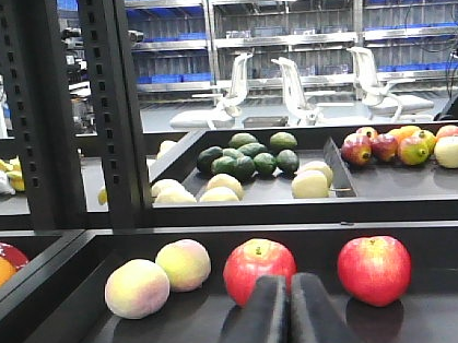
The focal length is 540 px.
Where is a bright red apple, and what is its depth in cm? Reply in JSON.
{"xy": [384, 146], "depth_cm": 139.9}
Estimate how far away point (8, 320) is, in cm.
62.2
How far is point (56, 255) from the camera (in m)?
0.787
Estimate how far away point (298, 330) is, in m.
0.094
